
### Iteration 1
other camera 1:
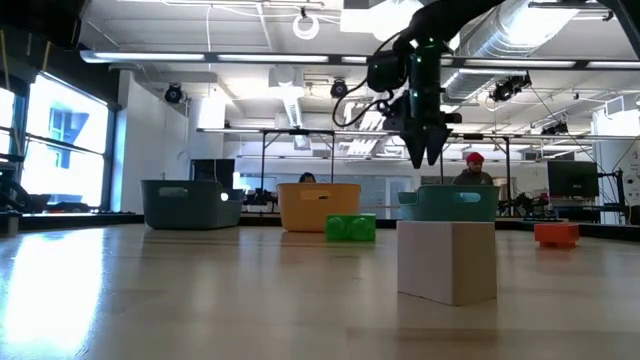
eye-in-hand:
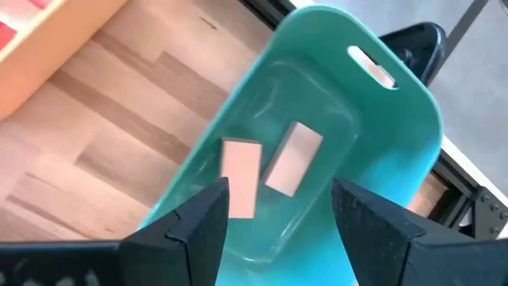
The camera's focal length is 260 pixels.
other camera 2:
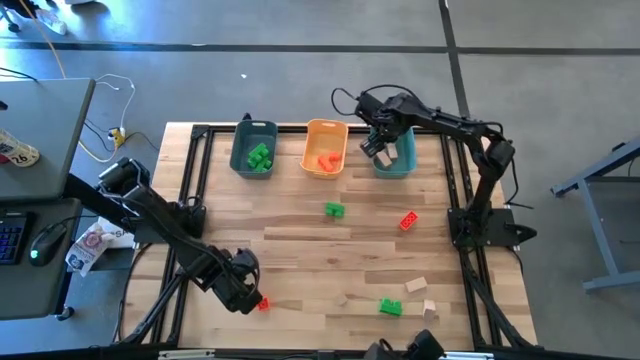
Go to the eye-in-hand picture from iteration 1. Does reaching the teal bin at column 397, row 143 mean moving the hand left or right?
right

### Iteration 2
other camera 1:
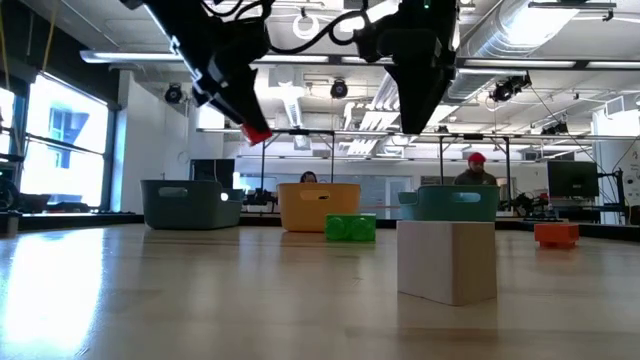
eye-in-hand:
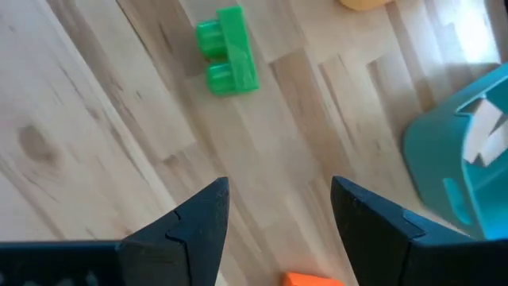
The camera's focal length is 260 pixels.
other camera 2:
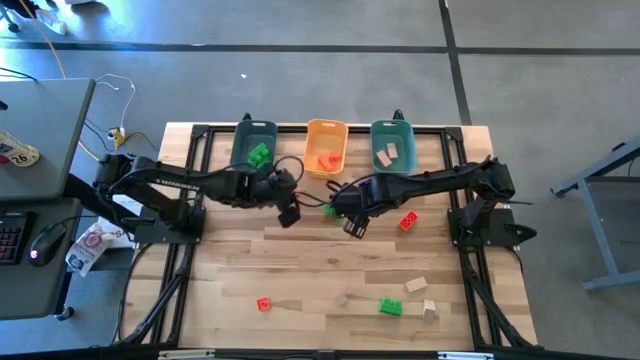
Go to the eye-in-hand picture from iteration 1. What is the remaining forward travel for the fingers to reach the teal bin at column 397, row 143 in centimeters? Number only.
10.2
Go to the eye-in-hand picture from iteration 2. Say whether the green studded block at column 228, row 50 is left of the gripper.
yes
